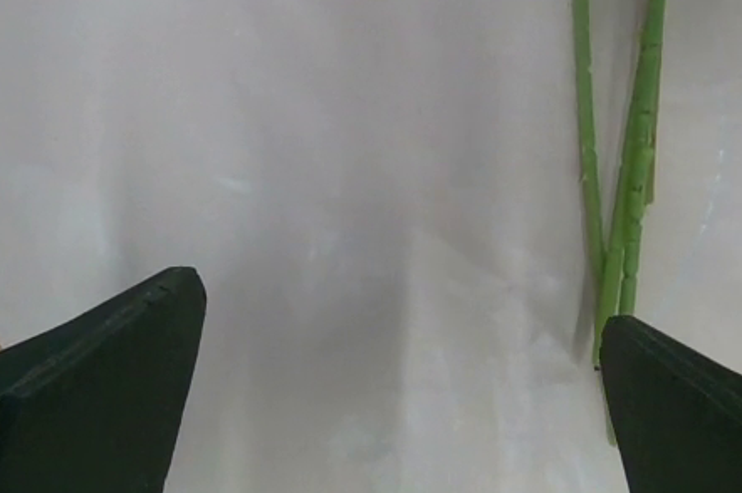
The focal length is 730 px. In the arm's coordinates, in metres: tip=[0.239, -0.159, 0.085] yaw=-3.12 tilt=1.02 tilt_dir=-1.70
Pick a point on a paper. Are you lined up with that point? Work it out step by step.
Paper: at (136, 52)
Spot straight below the gripper: (337, 327)
Offset right in the picture ≈ -0.063 m
Offset up in the picture ≈ 0.079 m
Picture right, in the arm's axes = (cos(yaw), sin(yaw)) = (cos(-3.12), sin(-3.12)) = (-1.000, -0.022)
Picture up, in the arm's axes = (-sin(yaw), cos(yaw)) = (0.022, -1.000)
Move = offset right · picture right + offset up · picture up = -0.063 · (-1.000, -0.022) + 0.079 · (0.022, -1.000) = (0.065, -0.078) m
Target = tip + move = (0.239, -0.159) + (0.065, -0.078) = (0.304, -0.237) m
Length of the move = √(0.065² + (-0.078)²) = 0.102 m
Lined up (within 0.02 m)? 0.102 ≥ 0.02, so no
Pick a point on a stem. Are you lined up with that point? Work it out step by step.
Stem: at (640, 133)
Spot straight below the gripper: (337, 327)
Offset right in the picture ≈ 0.101 m
Offset up in the picture ≈ 0.068 m
Picture right, in the arm's axes = (cos(yaw), sin(yaw)) = (cos(-3.12), sin(-3.12)) = (-1.000, -0.022)
Picture up, in the arm's axes = (-sin(yaw), cos(yaw)) = (0.022, -1.000)
Move = offset right · picture right + offset up · picture up = 0.101 · (-1.000, -0.022) + 0.068 · (0.022, -1.000) = (-0.100, -0.070) m
Target = tip + move = (0.239, -0.159) + (-0.100, -0.070) = (0.139, -0.229) m
Length of the move = √((-0.100)² + (-0.070)²) = 0.122 m
Lined up (within 0.02 m)? 0.122 ≥ 0.02, so no
